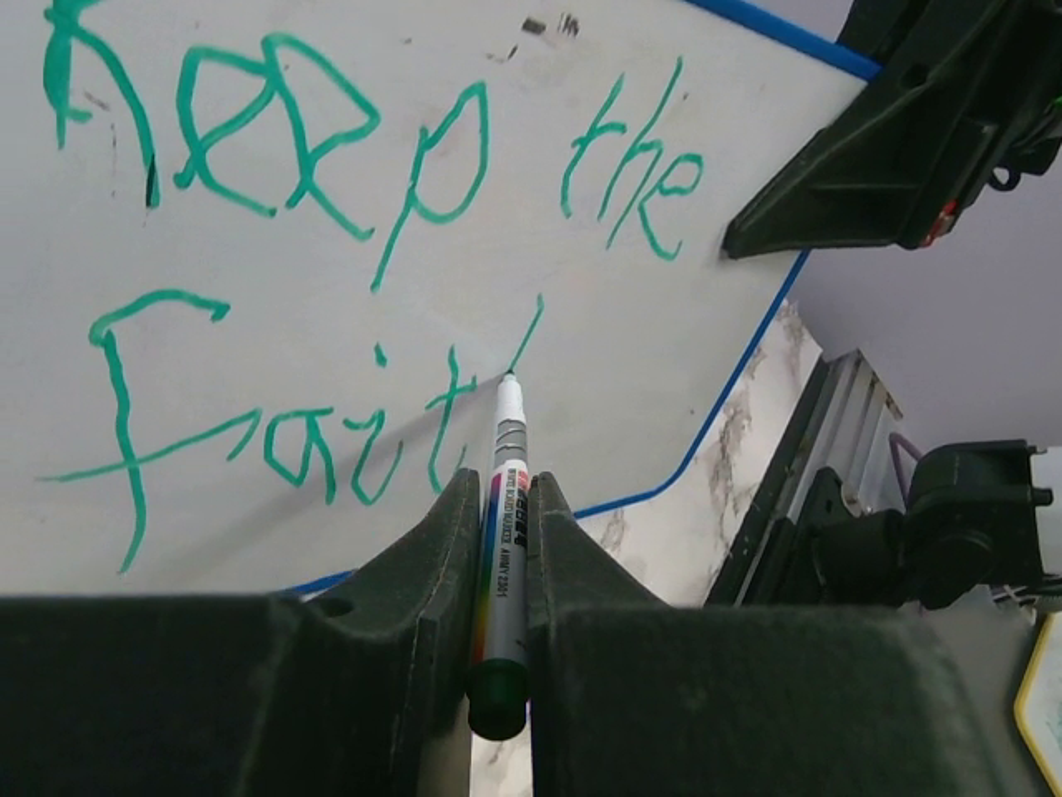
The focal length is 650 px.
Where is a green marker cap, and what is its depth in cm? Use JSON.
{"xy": [495, 679], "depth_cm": 9.1}
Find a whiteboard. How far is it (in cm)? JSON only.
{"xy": [292, 220], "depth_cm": 14.3}
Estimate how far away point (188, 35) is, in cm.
11.3
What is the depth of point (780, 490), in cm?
49.6
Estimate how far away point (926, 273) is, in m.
0.615
